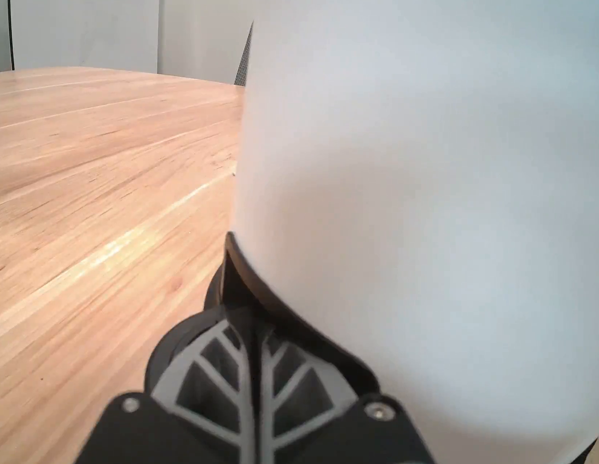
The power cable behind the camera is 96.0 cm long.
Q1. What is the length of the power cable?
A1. 96.0 cm

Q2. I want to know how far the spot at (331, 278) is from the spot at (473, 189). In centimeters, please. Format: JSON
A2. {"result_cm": 3.4}

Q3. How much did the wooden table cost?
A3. Can't tell from the photo

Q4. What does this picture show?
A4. A black and grey gripper is up against a large, smooth white object with a curved surface, with a light wooden tabletop to the left.

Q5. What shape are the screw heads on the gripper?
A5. Round

